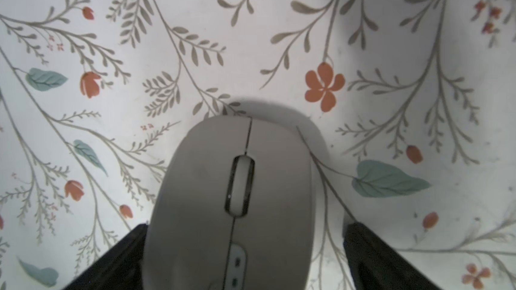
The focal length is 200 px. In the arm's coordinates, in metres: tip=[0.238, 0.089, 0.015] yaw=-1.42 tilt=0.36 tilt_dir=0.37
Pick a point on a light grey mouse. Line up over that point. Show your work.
Light grey mouse: pixel (230, 233)
Where the gripper would land: (247, 232)
Gap right in the picture ≈ -0.004 m
Gap up in the picture ≈ 0.017 m
Picture right, in the arm's axes = (cos(yaw), sin(yaw)) = (cos(-1.42), sin(-1.42)) = (0.150, -0.989)
Picture up, in the arm's axes = (-sin(yaw), cos(yaw)) = (0.989, 0.150)
Move = gap right × picture right + gap up × picture up = -0.004 × (0.150, -0.989) + 0.017 × (0.989, 0.150) = (0.016, 0.007) m
Target = tip + move = (0.238, 0.089) + (0.016, 0.007) = (0.254, 0.096) m
Length of the move = √(0.016² + 0.007²) = 0.017 m
Lined up before the move (within 0.02 m)? 0.017 < 0.02, so yes
